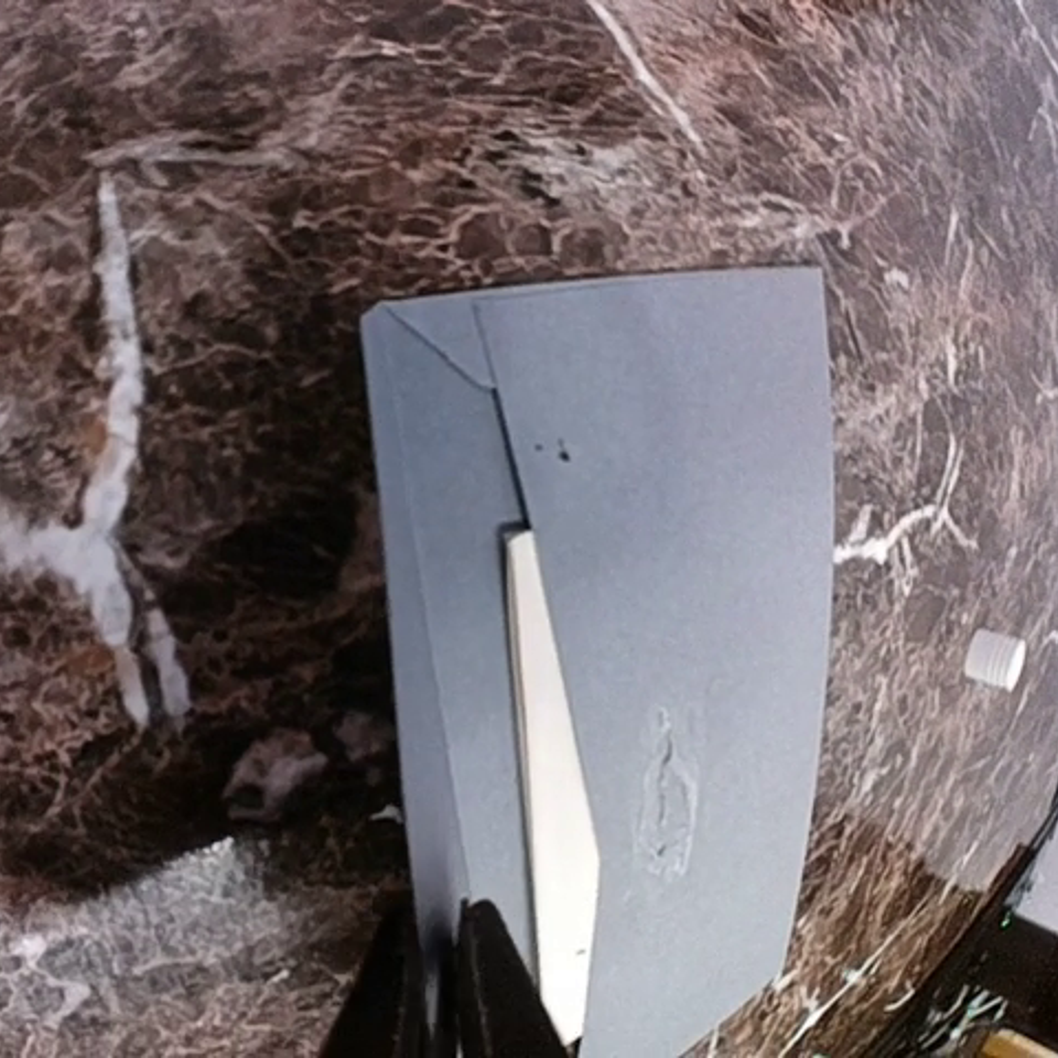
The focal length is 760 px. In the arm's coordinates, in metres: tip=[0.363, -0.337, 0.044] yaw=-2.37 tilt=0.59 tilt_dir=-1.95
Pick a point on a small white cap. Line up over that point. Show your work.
Small white cap: pixel (995, 655)
Going straight down, the gripper lands at: (356, 842)
Offset right in the image ≈ 0.257 m
Offset up in the image ≈ -0.024 m (measured parallel to the ground, though from here the point appears above the landing spot)
Image right, in the arm's axes = (cos(yaw), sin(yaw)) = (cos(-2.37), sin(-2.37)) = (-0.717, -0.697)
Image up, in the arm's axes = (-sin(yaw), cos(yaw)) = (0.697, -0.717)
Move = offset right × image right + offset up × image up = 0.257 × (-0.717, -0.697) + (-0.024) × (0.697, -0.717) = (-0.201, -0.162) m
New position = tip + move = (0.363, -0.337) + (-0.201, -0.162) = (0.162, -0.499) m
Length of the move = √((-0.201)² + (-0.162)²) = 0.258 m
Already lined up (within 0.02 m)? 0.258 ≥ 0.02, so no
